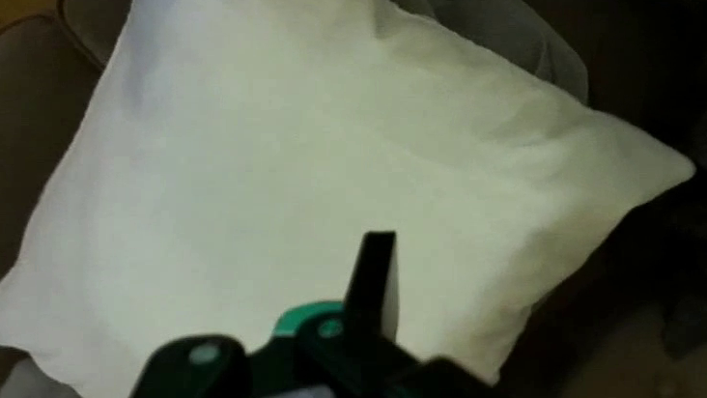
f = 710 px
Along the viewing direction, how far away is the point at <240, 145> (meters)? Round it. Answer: I'd say 0.46 meters.
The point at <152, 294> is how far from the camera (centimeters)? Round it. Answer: Depth: 51 centimeters.
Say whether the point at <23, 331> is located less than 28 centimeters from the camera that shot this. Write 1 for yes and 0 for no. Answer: 0
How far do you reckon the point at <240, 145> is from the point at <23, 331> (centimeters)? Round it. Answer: The distance is about 27 centimeters.
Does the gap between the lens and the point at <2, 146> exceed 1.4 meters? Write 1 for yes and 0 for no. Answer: 0
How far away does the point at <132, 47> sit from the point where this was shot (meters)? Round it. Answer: That's 0.51 meters.
